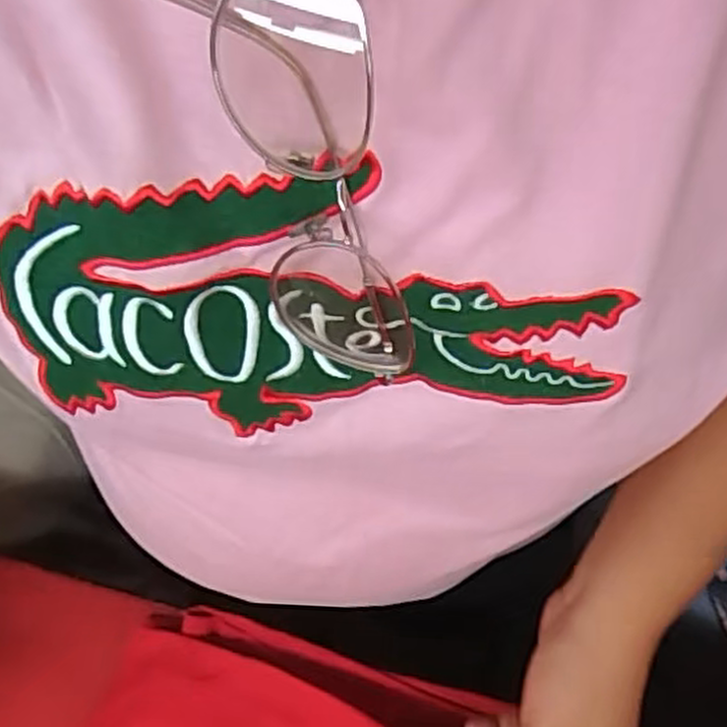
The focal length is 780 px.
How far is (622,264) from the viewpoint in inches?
8.83

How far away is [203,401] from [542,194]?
13.6 centimetres

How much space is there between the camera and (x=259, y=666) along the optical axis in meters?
0.498

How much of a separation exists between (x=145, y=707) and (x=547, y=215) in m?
0.431

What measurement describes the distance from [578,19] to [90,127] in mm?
131

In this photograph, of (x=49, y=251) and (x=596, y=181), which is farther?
(x=49, y=251)

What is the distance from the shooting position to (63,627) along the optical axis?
1.837ft

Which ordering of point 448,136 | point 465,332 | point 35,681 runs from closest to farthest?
point 448,136
point 465,332
point 35,681

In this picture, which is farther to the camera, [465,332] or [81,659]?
[81,659]

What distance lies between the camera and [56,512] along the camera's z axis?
0.850 m

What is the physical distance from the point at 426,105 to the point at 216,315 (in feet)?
0.316

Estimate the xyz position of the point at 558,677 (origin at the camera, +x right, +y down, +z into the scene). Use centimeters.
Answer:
(9.6, 15.5, 38.7)

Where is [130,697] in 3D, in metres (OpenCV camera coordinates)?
(-0.149, 0.214, 0.513)

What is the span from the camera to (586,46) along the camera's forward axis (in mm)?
190

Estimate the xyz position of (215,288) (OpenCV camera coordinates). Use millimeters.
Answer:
(-46, -23, 244)

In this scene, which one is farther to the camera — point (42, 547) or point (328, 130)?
point (42, 547)

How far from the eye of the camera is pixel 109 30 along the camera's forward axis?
202 millimetres

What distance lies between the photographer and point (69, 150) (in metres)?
0.220

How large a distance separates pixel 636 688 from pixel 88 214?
0.334 metres

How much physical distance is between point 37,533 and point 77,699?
34.3cm

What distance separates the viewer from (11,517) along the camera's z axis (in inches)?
32.74

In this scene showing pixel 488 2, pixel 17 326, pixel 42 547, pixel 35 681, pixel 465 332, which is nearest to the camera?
pixel 488 2

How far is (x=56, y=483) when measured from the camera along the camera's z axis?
86.5 cm
